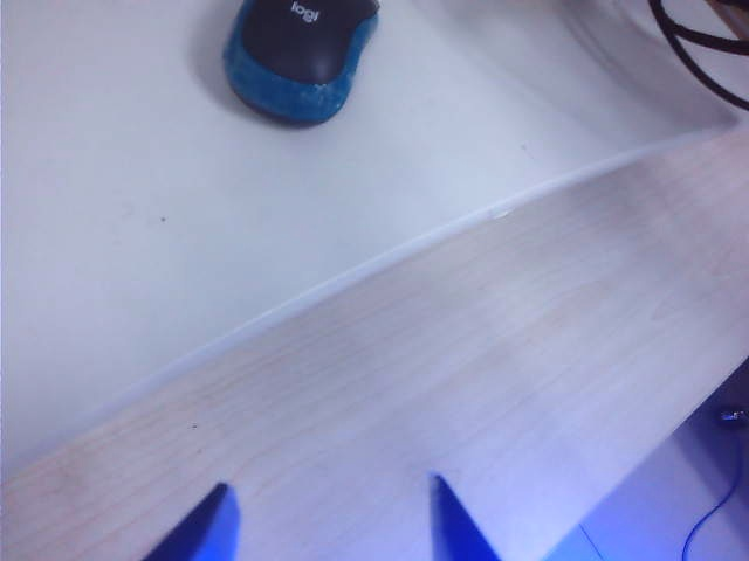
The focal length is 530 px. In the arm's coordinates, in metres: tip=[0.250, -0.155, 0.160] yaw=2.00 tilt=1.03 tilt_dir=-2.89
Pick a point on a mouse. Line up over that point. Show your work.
Mouse: pixel (293, 52)
Going straight down, the gripper lands at: (255, 537)
Error right in the picture: about -0.017 m, ignoring height (the point only appears right of the landing spot because of the viewpoint)
Error up in the picture: about 0.173 m
Picture right, in the arm's axes = (cos(yaw), sin(yaw)) = (cos(2.00), sin(2.00)) = (-0.416, 0.909)
Picture up, in the arm's axes = (-sin(yaw), cos(yaw)) = (-0.909, -0.416)
Move = error right * picture right + error up * picture up = -0.017 * (-0.416, 0.909) + 0.173 * (-0.909, -0.416) = (-0.150, -0.087) m
Target = tip + move = (0.250, -0.155) + (-0.150, -0.087) = (0.100, -0.242) m
Length of the move = sqrt((-0.150)^2 + (-0.087)^2) = 0.173 m
Lined up before the move (within 0.02 m)? 0.173 >= 0.02, so no
